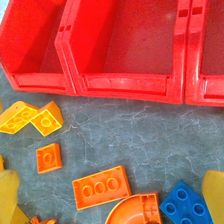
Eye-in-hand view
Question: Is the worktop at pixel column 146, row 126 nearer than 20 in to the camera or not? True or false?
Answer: true

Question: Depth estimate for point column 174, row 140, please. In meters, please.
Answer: 0.193 m or so.

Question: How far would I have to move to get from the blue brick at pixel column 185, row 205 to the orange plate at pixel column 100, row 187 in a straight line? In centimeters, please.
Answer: It comes to 8.9 cm.

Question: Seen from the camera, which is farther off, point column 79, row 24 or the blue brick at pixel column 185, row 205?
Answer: That's point column 79, row 24.

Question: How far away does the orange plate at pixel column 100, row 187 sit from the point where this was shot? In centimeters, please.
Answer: Maybe 20.2 cm.

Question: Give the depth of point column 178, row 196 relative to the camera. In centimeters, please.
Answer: Approximately 16.1 cm.

